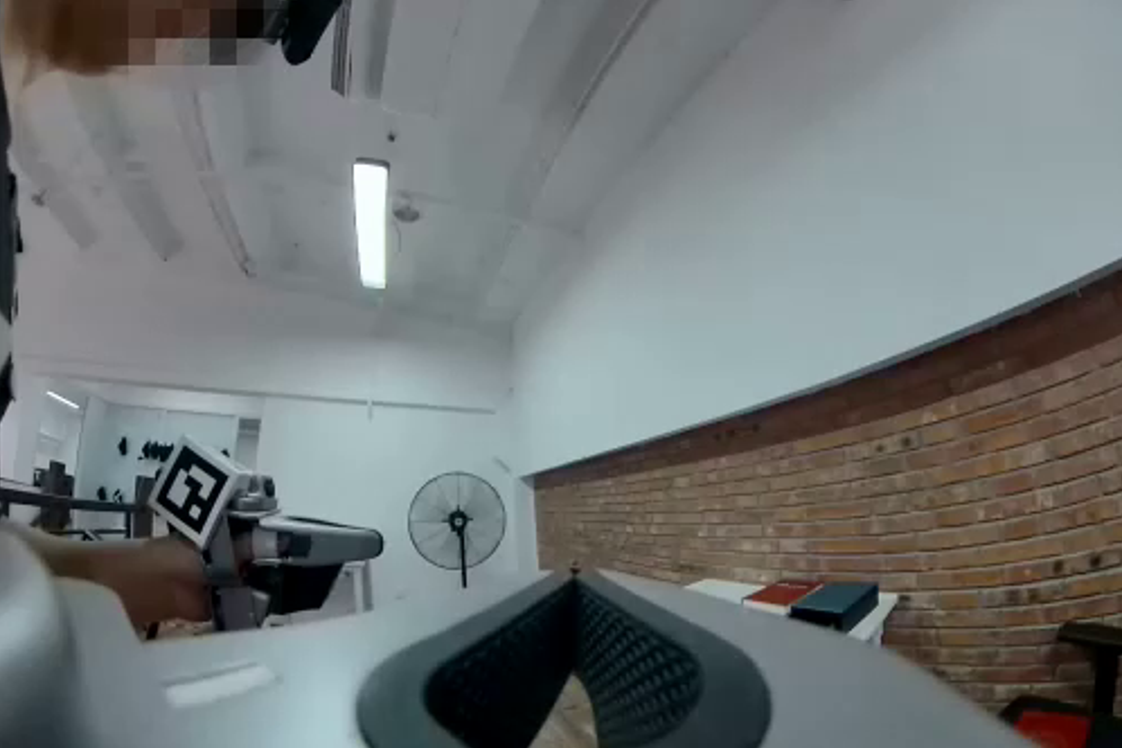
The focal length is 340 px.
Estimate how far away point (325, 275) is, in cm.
291.6
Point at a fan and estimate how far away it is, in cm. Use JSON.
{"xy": [453, 521], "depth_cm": 271.0}
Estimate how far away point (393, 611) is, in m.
0.07
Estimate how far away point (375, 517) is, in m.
2.79
